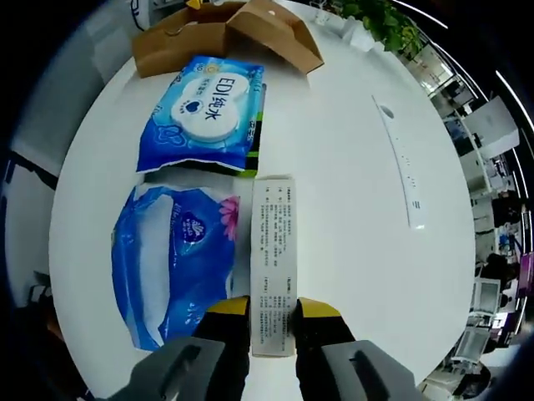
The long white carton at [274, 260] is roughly 2.7 centimetres across.
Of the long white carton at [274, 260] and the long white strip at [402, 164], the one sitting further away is the long white strip.
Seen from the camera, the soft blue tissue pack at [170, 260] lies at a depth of 8.4 centimetres.
